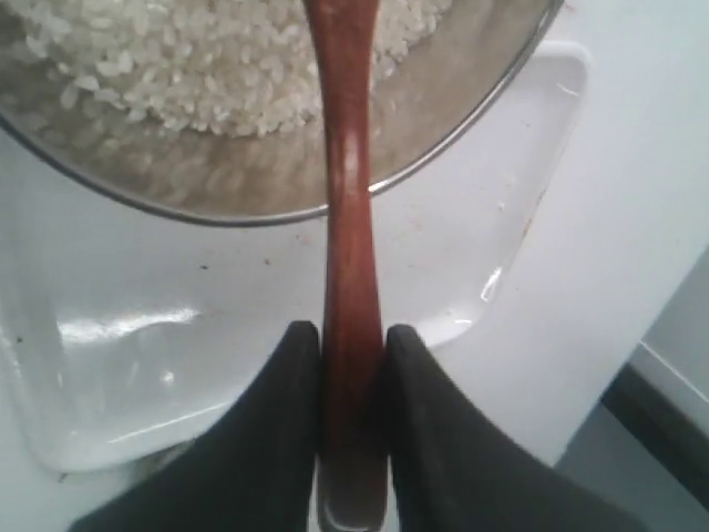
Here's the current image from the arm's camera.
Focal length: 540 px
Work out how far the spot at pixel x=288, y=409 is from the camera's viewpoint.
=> About 3.6 inches
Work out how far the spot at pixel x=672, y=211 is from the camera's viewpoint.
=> About 16.6 inches
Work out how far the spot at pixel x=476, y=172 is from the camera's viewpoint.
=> About 10.8 inches
